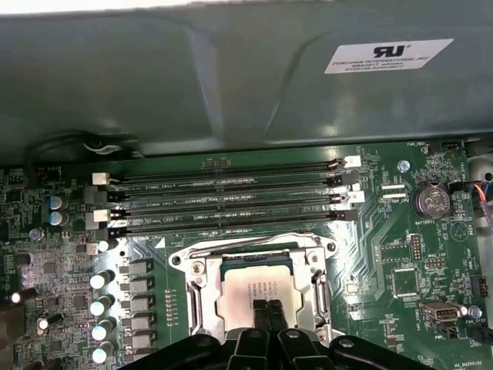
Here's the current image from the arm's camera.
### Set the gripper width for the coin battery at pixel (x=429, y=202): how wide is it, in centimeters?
2.3 centimeters.

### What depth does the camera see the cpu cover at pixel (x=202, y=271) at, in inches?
7.0 inches.

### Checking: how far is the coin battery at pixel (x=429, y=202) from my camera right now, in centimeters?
18.7 centimeters.

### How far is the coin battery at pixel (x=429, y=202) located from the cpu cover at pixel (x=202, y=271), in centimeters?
14.4 centimeters.

